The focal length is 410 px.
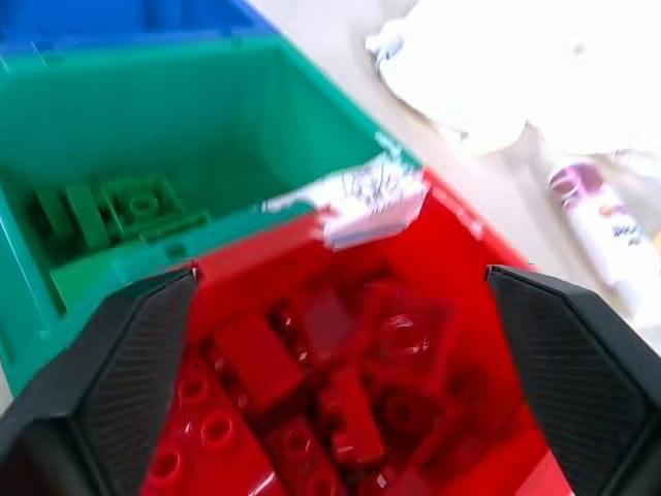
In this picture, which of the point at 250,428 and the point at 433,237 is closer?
the point at 250,428

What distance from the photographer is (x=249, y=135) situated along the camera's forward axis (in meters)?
0.249

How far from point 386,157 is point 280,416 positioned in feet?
0.394

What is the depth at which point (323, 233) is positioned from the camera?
0.495 feet

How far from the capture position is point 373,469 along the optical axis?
0.145 metres

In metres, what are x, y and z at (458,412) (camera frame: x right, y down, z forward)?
(0.052, 0.065, 0.159)

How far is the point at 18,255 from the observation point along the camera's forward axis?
13.8cm

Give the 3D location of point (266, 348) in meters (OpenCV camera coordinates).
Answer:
(-0.021, 0.037, 0.148)

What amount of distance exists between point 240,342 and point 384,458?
0.222 ft

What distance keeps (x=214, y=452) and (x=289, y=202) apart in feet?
0.289

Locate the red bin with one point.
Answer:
(434, 259)

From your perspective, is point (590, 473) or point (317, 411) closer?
point (590, 473)

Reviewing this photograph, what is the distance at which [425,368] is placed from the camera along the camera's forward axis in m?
0.163

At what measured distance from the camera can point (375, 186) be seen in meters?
0.171

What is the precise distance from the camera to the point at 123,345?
0.205 feet

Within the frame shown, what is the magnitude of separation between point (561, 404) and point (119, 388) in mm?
73

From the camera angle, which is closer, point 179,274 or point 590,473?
point 590,473

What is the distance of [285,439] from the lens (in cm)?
14.3
